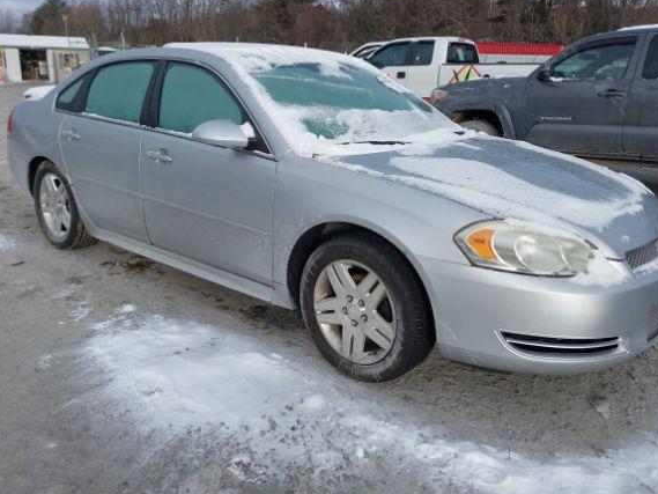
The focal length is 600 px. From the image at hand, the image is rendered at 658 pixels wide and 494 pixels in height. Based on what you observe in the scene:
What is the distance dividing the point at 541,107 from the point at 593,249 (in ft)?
16.2

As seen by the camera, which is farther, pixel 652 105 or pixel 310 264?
pixel 652 105

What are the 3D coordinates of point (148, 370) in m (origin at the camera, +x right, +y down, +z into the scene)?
(-0.85, 0.58, 2.84)

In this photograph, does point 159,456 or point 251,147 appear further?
point 251,147

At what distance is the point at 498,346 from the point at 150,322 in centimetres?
195

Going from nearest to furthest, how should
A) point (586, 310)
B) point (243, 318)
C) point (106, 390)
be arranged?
1. point (586, 310)
2. point (106, 390)
3. point (243, 318)

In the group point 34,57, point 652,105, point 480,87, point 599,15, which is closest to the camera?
point 652,105

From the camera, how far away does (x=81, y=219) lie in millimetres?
4309

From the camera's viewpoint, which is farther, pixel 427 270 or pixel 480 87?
pixel 480 87

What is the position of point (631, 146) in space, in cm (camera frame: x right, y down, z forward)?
(314, -104, 624)

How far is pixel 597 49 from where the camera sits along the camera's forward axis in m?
6.59

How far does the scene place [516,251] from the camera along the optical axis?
2.32 m

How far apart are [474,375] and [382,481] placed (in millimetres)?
929

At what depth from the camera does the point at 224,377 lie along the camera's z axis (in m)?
2.79

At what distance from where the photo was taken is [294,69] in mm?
3505

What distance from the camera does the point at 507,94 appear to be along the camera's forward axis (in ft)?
23.2

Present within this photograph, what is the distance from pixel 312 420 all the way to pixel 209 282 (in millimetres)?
1748

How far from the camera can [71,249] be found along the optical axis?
4584 millimetres

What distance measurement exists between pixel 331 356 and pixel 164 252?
137cm

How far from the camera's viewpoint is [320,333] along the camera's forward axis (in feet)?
9.40

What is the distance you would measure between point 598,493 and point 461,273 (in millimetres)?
894

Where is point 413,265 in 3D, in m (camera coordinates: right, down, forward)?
(0.35, 0.08, 2.48)

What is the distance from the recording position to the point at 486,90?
724 centimetres
